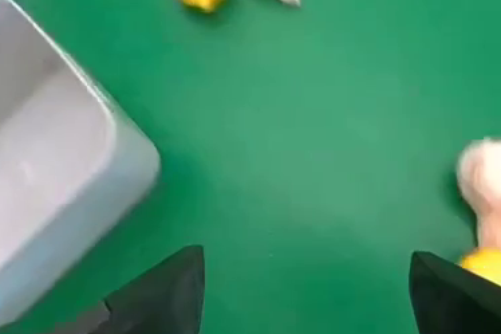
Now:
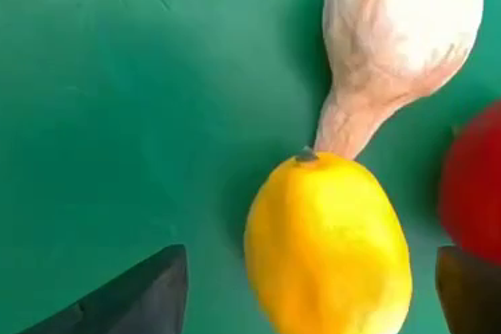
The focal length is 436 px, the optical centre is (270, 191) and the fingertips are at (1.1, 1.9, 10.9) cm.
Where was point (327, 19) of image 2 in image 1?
[460, 185]
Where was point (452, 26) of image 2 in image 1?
out of view
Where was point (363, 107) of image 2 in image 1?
[496, 221]
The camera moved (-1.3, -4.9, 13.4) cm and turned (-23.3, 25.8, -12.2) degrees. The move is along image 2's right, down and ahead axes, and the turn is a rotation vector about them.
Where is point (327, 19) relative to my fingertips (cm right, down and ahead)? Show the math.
Same point in image 1: (460, 185)
Lens distortion: small
Corrected for the turn = (460, 185) rotated by (23.3, -25.8, 12.2) degrees = (274, 24)
Disparity in x = 274 - 327 = -53 px
Pixels from centre = 274 - 270 = 4 px
Depth = (focal length · move right - pixels from centre · move ahead) / disparity = (436 · (-1.3) - 4 · 13.4) / (-53) = (-566.8 - 53.6) / (-53) = -620.4 / (-53) = 11.7 cm
Right of the camera = (x - centre x) · depth / focal length = (327 - 270) · 11.7 / 436 = 1.5 cm
Down from the camera = (y - centre y) · depth / focal length = (19 - 191) · 11.7 / 436 = -4.6 cm
Offset = (right, down, depth) - fingertips = (1.5, -4.6, 11.7) - (1.1, 1.9, 10.9) = (0.4, -6.5, 0.8) cm
Is that point where the fingertips would close? no
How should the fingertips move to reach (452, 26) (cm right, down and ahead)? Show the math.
Same point in image 1: out of view, so can't triangulate
Depth ≈ 10.9 cm
Right of the camera = (x - centre x) · depth / focal length = (452 - 270) · 10.9 / 436 = 4.5 cm
Down from the camera = (y - centre y) · depth / focal length = (26 - 191) · 10.9 / 436 = -4.1 cm
Offset = (right, down, depth) - fingertips = (4.5, -4.1, 10.9) - (1.1, 1.9, 10.9) = (3.4, -6.0, 0.0) cm
Is that point where the fingertips would close? no
